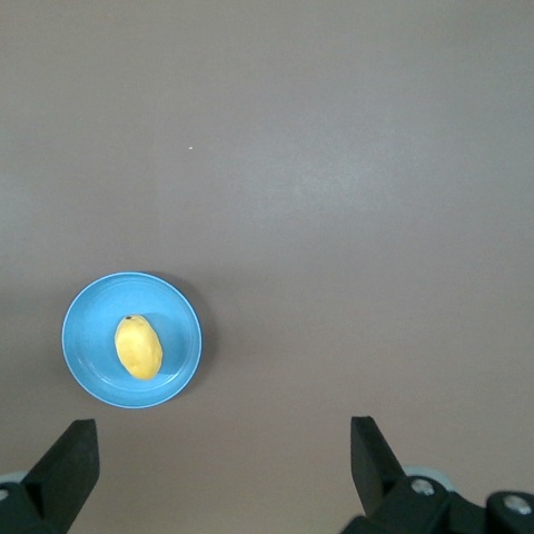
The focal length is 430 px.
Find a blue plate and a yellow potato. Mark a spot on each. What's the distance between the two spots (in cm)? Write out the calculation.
Blue plate: pixel (118, 295), depth ≈ 61.4 cm
Yellow potato: pixel (140, 353), depth ≈ 57.1 cm
Difference across the image ≈ 8.6 cm
Depth difference = 61.4 - 57.1 = 4.3 cm
Distance = √(difference across the image² + depth difference²) = √(8.6² + 4.3²) = 9.6 cm
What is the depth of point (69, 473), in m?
0.125
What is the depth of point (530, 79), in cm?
58.6
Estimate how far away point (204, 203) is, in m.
0.605
